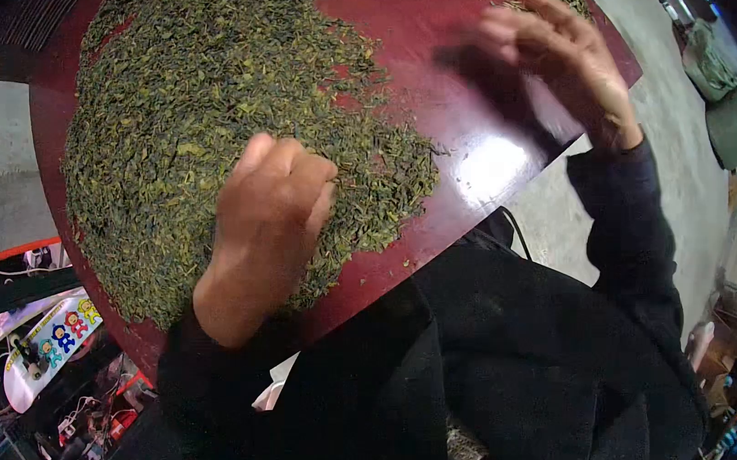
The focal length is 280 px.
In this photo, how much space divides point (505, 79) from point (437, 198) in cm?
14.6

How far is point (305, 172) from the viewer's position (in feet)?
0.533

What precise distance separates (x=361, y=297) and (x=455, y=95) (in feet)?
0.686

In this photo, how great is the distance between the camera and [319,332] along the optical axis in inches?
10.65

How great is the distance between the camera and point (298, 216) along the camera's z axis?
6.09 inches

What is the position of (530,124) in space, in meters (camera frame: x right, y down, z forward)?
(0.161, -0.107, 0.232)

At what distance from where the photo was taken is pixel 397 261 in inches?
9.94

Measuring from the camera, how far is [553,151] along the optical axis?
0.234 m

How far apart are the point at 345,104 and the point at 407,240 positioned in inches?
5.26

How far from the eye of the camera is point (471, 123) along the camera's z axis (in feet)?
0.767

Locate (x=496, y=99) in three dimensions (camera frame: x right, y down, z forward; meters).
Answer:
(0.122, -0.127, 0.229)

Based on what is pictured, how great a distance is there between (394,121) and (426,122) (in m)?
0.029

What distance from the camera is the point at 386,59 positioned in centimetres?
22.6

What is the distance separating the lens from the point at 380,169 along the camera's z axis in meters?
0.237

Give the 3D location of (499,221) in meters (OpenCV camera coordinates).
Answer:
(0.178, -0.013, 0.353)

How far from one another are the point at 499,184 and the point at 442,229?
7.0cm

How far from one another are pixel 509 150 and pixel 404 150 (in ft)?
0.337

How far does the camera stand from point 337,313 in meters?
0.261
